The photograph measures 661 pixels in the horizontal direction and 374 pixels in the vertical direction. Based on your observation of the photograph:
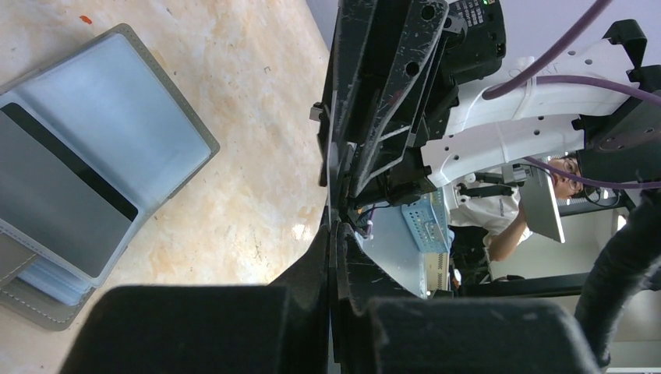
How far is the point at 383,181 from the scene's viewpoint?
538mm

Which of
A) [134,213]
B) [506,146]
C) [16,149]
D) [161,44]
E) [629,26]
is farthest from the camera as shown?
[506,146]

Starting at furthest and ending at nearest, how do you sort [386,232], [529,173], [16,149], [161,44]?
[529,173], [386,232], [161,44], [16,149]

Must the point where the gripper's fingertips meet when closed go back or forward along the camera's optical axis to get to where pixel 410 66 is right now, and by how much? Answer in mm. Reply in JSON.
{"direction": "forward", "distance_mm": 42}

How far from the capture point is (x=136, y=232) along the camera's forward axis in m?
0.220

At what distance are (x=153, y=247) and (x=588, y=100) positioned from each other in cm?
42.1

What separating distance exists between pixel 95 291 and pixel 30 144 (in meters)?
0.087

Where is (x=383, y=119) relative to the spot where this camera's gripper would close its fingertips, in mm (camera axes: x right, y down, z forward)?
(26, -56, 36)

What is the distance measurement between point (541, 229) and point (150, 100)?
1.219 metres

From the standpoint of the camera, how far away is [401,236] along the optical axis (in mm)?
871

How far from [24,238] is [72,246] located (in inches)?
0.82

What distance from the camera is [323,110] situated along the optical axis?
0.243 m

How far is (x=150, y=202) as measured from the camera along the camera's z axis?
0.742ft

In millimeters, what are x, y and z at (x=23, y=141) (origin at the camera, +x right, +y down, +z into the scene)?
(-157, -23, 168)

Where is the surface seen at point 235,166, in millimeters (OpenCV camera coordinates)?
(-100, -21, 337)

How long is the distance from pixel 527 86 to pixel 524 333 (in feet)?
1.205

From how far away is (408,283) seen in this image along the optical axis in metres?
0.847

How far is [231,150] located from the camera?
335 millimetres

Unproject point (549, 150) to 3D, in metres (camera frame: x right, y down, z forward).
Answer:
(0.270, -0.046, 0.424)

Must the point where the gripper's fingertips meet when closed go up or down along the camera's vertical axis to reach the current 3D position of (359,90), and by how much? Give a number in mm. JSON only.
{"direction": "up", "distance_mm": 74}

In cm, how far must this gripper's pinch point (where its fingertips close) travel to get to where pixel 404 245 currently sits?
77.0

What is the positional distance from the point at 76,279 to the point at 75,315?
2.3 centimetres

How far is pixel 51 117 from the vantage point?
0.183 meters

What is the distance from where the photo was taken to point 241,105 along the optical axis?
0.367m

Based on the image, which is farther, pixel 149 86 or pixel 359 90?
pixel 149 86

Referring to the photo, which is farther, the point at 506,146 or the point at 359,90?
the point at 506,146

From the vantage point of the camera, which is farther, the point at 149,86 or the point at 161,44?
the point at 161,44
